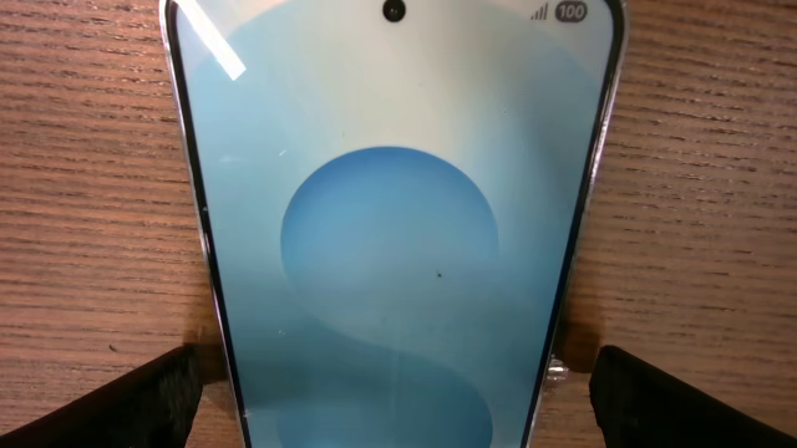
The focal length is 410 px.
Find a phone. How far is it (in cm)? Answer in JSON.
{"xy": [394, 120], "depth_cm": 7.3}
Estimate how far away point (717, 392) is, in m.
0.11
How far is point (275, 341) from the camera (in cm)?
9.2
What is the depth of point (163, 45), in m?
0.07
